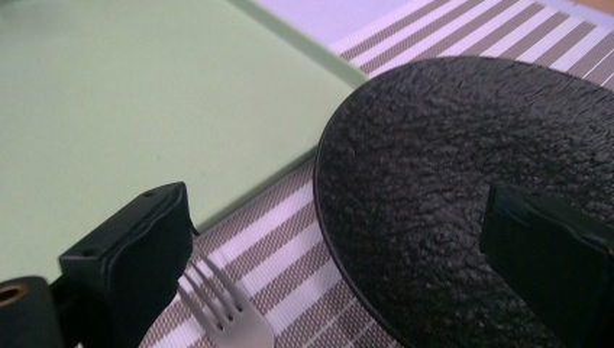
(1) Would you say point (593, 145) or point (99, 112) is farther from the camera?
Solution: I think point (99, 112).
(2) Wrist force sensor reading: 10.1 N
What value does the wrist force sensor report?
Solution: 10.1 N
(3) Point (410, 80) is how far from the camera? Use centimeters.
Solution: Roughly 21.7 centimetres from the viewpoint.
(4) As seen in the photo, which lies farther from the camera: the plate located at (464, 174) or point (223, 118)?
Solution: point (223, 118)
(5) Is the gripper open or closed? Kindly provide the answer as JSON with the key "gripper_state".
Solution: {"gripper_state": "open"}
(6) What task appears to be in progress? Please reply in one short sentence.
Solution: The gripper appears to be handling or arranging tableware.
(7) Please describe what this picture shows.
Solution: The picture shows a textured black plate, a light green tray and a fork on a striped surface, with the dark jaws of a gripper visible at the lower edges.
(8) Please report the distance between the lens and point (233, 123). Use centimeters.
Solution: Approximately 22.6 centimetres.
